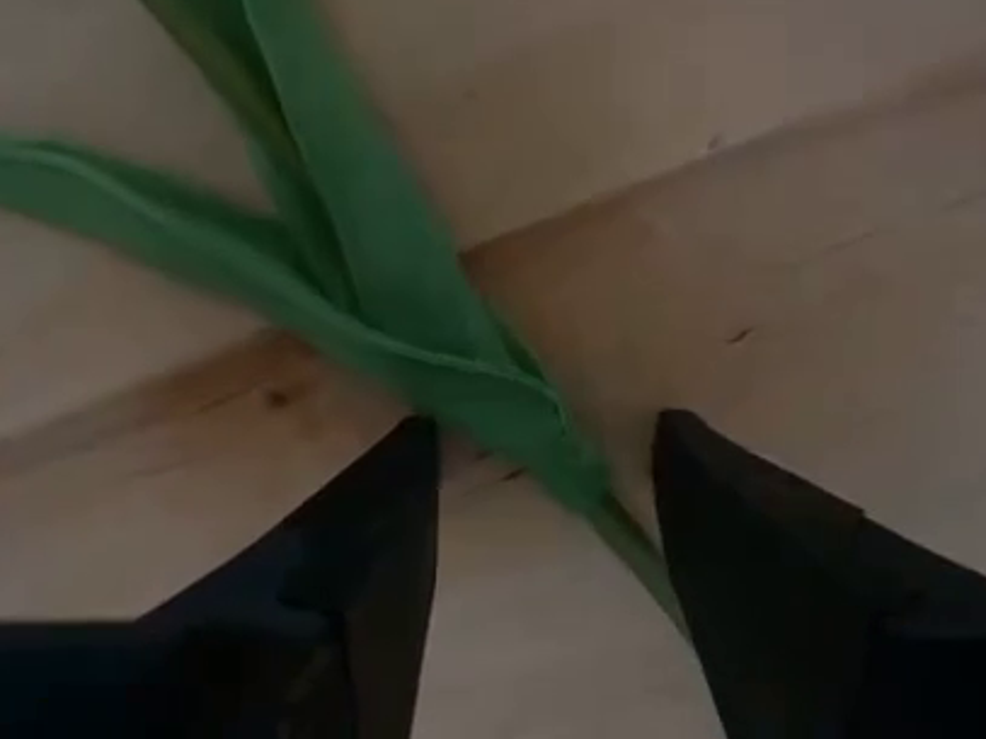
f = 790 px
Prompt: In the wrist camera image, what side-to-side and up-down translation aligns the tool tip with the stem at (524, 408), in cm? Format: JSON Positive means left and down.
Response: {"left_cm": 0.4, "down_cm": -0.7}

